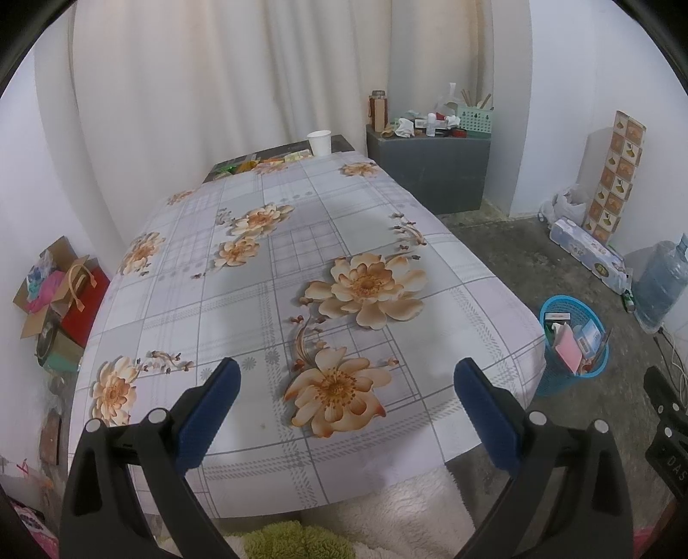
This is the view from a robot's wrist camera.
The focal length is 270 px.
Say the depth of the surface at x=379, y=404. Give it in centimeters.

19.8

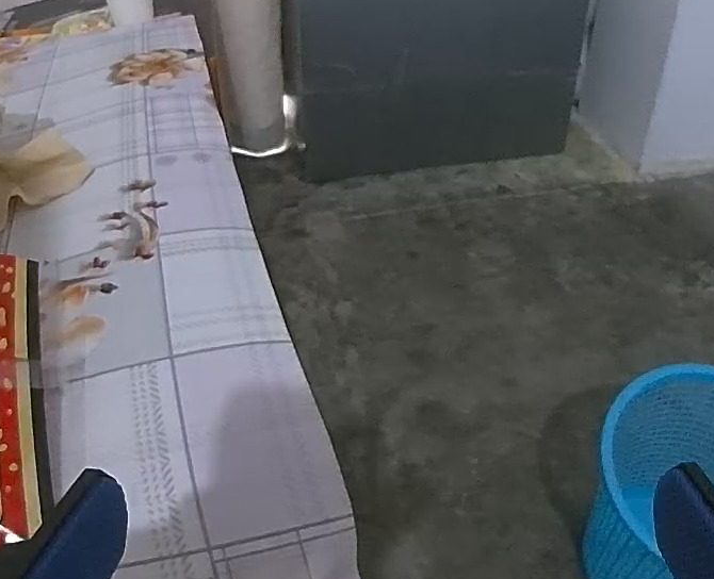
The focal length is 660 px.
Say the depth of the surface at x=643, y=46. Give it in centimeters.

110.9

